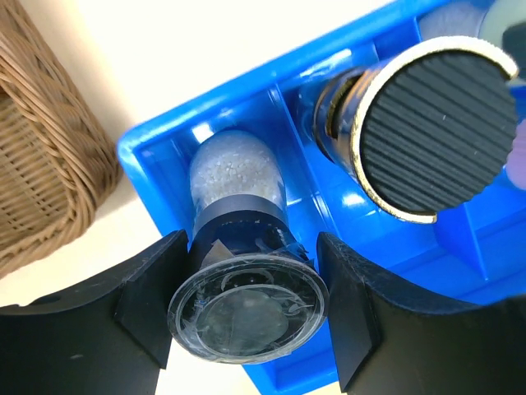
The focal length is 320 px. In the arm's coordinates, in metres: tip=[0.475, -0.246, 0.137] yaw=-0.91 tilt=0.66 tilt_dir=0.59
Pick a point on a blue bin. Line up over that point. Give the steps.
Blue bin: at (468, 257)
Going straight down, the gripper lands at: (252, 237)
Gap right in the image ≈ 0.156 m
Gap up in the image ≈ -0.044 m
Image right, in the arm's axes = (cos(yaw), sin(yaw)) = (cos(-0.91), sin(-0.91)) = (0.614, -0.790)
Image up, in the arm's axes = (-sin(yaw), cos(yaw)) = (0.790, 0.614)
Move = gap right × image right + gap up × image up = 0.156 × (0.614, -0.790) + (-0.044) × (0.790, 0.614) = (0.061, -0.150) m
New position = tip + move = (0.475, -0.246) + (0.061, -0.150) = (0.536, -0.396) m
Distance to move = √(0.061² + (-0.150)²) = 0.162 m
Lined up to begin with (within 0.02 m)? 0.162 ≥ 0.02, so no
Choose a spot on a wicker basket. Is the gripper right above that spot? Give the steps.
Wicker basket: at (59, 164)
Going straight down, the gripper lands at: (252, 237)
Gap right in the image ≈ -0.111 m
Gap up in the image ≈ 0.030 m
Image right, in the arm's axes = (cos(yaw), sin(yaw)) = (cos(-0.91), sin(-0.91)) = (0.614, -0.790)
Image up, in the arm's axes = (-sin(yaw), cos(yaw)) = (0.790, 0.614)
Move = gap right × image right + gap up × image up = -0.111 × (0.614, -0.790) + 0.030 × (0.790, 0.614) = (-0.044, 0.106) m
New position = tip + move = (0.475, -0.246) + (-0.044, 0.106) = (0.431, -0.140) m
Distance to move = √((-0.044)² + 0.106²) = 0.115 m
Lined up (within 0.02 m)? 0.115 ≥ 0.02, so no
